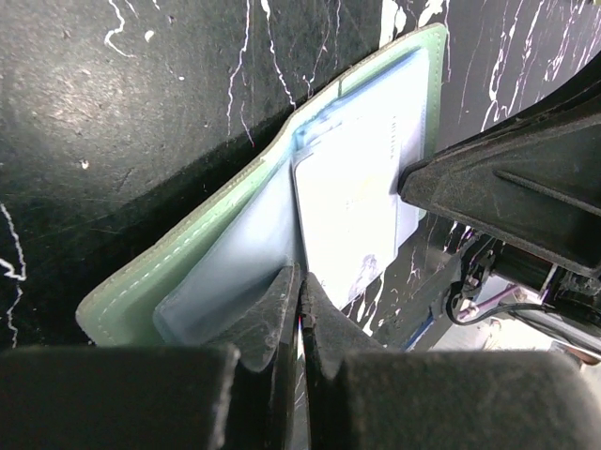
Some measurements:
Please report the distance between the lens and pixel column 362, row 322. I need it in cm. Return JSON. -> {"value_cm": 24.1}
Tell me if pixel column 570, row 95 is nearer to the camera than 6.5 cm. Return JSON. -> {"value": false}
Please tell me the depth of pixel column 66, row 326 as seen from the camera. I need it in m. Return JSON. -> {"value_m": 0.094}
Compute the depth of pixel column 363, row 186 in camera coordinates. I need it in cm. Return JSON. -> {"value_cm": 16.1}
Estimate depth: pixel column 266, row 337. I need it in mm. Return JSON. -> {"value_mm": 85}
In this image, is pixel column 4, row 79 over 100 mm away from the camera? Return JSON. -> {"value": false}
